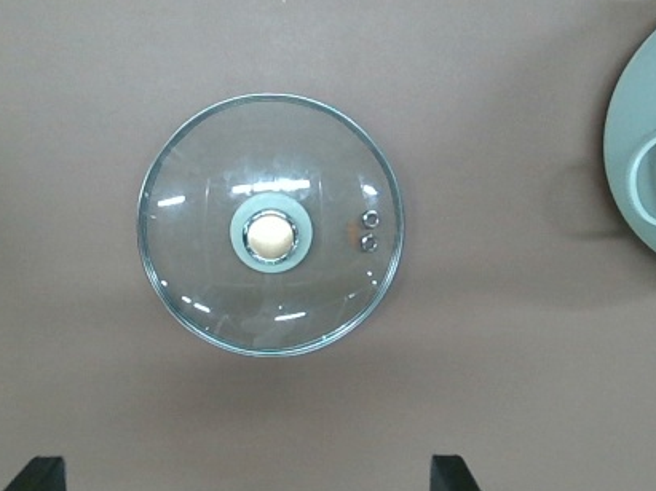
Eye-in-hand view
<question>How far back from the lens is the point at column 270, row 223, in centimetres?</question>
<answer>51.8 cm.</answer>
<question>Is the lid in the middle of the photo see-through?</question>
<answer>Yes, it is.</answer>
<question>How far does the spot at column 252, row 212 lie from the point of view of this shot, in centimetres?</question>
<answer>53.6 cm.</answer>
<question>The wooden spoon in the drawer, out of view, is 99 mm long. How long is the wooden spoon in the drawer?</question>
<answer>The wooden spoon is 99 mm long.</answer>
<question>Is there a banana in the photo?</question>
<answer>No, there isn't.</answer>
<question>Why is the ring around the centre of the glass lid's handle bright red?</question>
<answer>It isn't red; the ring is a pale blue-green.</answer>
